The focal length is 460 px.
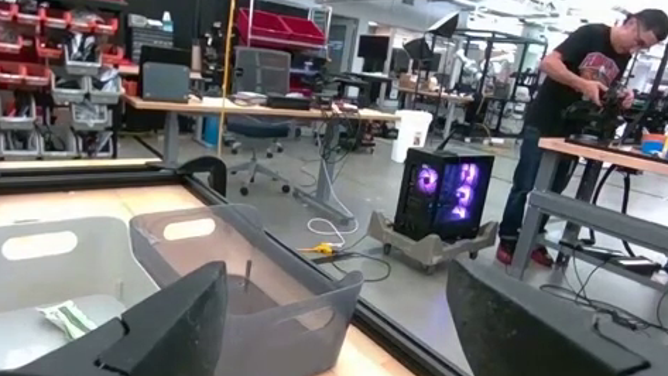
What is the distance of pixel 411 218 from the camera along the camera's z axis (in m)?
2.375

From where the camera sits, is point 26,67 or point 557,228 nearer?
point 26,67

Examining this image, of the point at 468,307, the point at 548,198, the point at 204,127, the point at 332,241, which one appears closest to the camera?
the point at 468,307

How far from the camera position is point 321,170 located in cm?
299.1

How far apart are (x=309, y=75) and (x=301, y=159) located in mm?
932

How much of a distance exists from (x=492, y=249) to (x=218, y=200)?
2307 mm

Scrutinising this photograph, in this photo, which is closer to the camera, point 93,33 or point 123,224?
point 123,224

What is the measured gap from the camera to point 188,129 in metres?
3.600

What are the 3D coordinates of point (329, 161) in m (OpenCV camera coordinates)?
(-0.037, -0.168, 2.982)

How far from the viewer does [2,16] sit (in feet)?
5.056

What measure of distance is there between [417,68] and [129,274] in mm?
4379

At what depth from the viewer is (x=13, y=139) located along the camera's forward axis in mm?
1753

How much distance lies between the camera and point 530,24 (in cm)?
493.3

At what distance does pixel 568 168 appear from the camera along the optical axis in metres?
2.370

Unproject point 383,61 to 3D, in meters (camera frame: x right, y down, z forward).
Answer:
(0.462, -1.219, 4.508)

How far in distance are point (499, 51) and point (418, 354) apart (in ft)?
16.140

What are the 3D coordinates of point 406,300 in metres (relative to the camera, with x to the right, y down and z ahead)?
(0.316, 0.504, 2.075)

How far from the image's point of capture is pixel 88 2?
65.61 inches

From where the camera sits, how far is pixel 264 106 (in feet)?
8.250

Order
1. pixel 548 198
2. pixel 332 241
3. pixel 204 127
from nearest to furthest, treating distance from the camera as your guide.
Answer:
pixel 548 198 → pixel 332 241 → pixel 204 127

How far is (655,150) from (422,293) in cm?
108.2

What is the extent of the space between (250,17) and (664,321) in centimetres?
301.0
